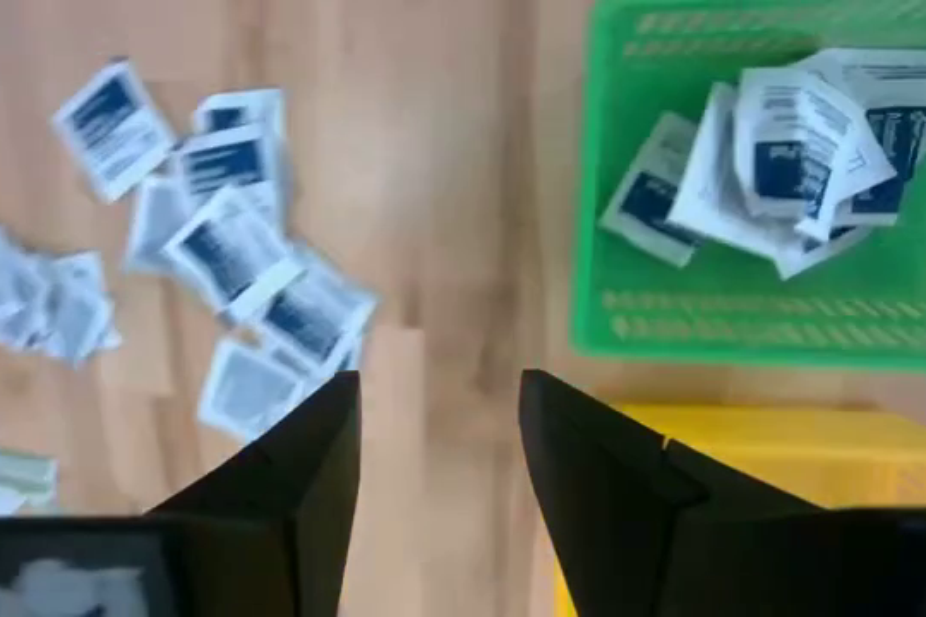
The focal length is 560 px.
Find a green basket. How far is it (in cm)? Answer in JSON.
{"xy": [858, 314], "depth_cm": 20.3}
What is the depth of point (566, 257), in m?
0.239
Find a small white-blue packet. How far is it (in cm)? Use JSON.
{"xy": [637, 211], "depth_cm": 21.9}
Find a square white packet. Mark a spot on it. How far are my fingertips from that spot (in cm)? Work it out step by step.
Where the fingertips would meet: at (452, 403), depth ~ 10.9 cm
Square white packet: at (112, 127), depth ~ 26.0 cm
Forward = object depth - fingertip depth = 26.0 - 10.9 = 15.1 cm
Right of the fingertips ~ -14.4 cm
Down from the fingertips ~ -10.2 cm
Total distance = sqrt(forward**2 + right**2 + down**2) = sqrt(15.1**2 + (-14.4)**2 + (-10.2)**2) = 23.2 cm
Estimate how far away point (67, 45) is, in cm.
25.6
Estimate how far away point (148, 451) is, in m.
0.307
